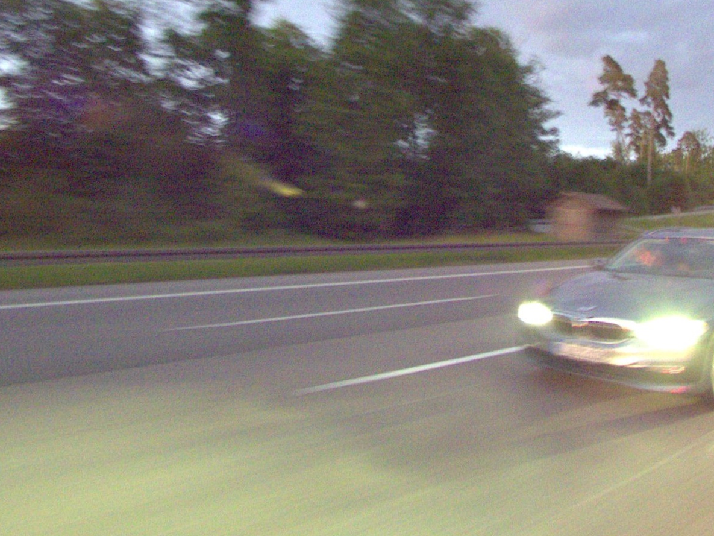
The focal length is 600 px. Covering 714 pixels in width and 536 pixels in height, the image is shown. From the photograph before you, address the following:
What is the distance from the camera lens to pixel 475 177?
1604 inches

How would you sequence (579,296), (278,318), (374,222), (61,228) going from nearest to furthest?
(579,296)
(278,318)
(61,228)
(374,222)

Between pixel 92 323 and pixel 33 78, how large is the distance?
61185 millimetres

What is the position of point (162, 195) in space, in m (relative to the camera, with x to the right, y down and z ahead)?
(-12.14, -4.41, 38.42)

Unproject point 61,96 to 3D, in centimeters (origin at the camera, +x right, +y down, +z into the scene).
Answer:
(-3174, -1786, 6608)

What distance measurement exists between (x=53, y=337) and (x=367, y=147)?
94.7 feet

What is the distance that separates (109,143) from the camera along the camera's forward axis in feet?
206

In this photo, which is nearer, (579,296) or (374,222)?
(579,296)

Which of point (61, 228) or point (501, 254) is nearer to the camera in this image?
point (501, 254)

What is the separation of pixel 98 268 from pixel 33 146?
51977 mm

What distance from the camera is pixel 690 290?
517 cm

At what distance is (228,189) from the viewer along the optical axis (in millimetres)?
37424

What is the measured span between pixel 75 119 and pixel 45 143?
22.3ft

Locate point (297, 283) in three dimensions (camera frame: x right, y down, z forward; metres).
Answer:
(-1.42, 0.35, 14.87)

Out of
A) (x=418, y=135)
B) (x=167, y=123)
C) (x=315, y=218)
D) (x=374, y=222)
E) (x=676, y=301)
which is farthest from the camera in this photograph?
(x=315, y=218)

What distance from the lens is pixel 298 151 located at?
68683 millimetres

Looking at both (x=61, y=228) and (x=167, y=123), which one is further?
(x=167, y=123)

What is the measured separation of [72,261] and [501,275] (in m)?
11.1

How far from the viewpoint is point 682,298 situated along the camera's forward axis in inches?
197

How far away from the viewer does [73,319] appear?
30.9 feet

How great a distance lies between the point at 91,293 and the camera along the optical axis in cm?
1283

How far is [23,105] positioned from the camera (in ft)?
193

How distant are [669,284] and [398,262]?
15.2 meters
